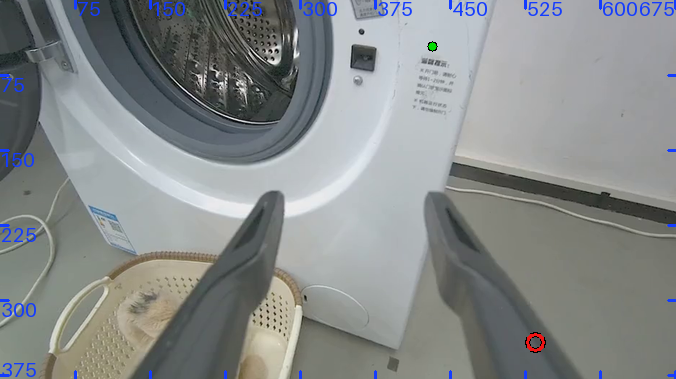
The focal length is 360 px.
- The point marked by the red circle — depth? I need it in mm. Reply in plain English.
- Relative to the camera, the point marked by the red circle sits at a depth of 64 mm.
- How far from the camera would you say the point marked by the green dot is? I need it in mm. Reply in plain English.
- Relative to the camera, the point marked by the green dot sits at a depth of 270 mm.
